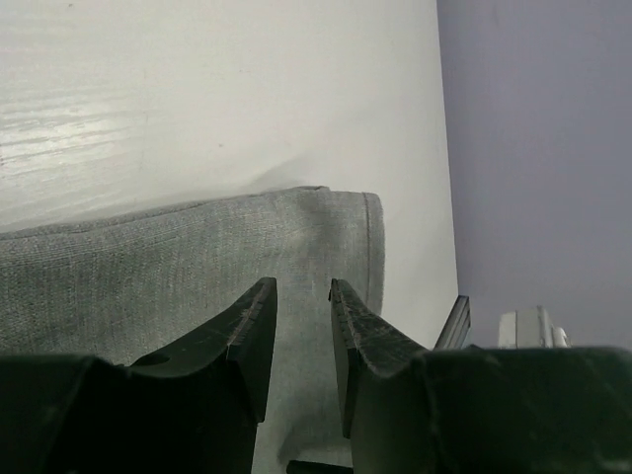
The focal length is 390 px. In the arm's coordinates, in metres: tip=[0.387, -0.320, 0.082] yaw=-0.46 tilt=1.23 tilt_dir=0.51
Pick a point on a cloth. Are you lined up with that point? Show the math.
Cloth: at (147, 267)
Spot straight below the gripper: (192, 277)
Error right in the image: about -0.023 m
Error up in the image: about 0.006 m
Image right, in the arm's axes = (cos(yaw), sin(yaw)) = (cos(-0.46), sin(-0.46)) = (0.896, -0.444)
Image up, in the arm's axes = (-sin(yaw), cos(yaw)) = (0.444, 0.896)
Move = error right * image right + error up * image up = -0.023 * (0.896, -0.444) + 0.006 * (0.444, 0.896) = (-0.018, 0.016) m
Goal = tip + move = (0.387, -0.320) + (-0.018, 0.016) = (0.369, -0.304) m
Length of the move = sqrt((-0.018)^2 + 0.016^2) = 0.024 m
Lined up (within 0.02 m)? 0.024 >= 0.02, so no
